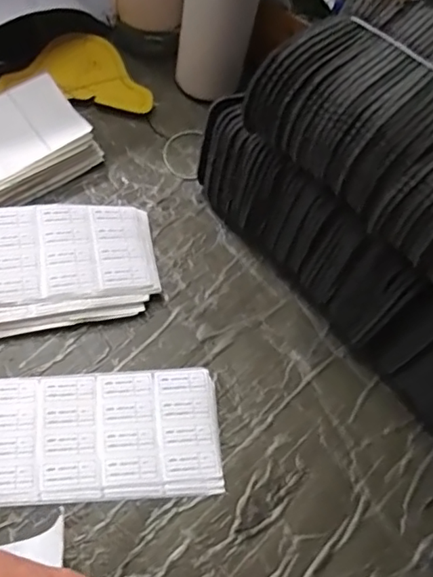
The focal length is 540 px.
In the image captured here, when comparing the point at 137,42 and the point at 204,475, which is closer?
the point at 204,475

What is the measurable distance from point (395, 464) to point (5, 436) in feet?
0.933

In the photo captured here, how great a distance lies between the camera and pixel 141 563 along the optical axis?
350mm

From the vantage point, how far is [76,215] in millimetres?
448

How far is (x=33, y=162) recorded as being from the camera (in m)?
0.455

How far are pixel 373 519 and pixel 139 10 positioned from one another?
0.488 metres

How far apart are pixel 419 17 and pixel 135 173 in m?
0.251

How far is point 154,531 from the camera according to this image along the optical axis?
36.2 cm

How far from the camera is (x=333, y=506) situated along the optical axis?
38.9 centimetres

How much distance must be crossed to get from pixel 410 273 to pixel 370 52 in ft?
0.466

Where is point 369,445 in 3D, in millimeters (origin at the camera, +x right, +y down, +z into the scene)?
(113, 118, 415)

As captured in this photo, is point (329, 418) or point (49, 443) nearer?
point (49, 443)

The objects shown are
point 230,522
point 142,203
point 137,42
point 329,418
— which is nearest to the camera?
point 230,522

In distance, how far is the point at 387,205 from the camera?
0.341 m

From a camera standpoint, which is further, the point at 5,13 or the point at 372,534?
the point at 5,13

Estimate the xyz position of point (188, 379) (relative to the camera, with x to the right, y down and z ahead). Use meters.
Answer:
(-0.022, 0.070, 0.415)

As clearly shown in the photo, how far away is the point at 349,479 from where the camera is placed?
1.313 ft

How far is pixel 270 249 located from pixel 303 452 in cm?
16.5

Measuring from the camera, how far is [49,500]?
35.8 cm

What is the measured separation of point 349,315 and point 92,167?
26.0 centimetres

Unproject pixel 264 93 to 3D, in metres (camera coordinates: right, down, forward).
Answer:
(0.030, -0.125, 0.362)

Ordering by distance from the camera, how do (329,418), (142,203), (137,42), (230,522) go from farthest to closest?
(137,42) → (142,203) → (329,418) → (230,522)

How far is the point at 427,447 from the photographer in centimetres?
42.1
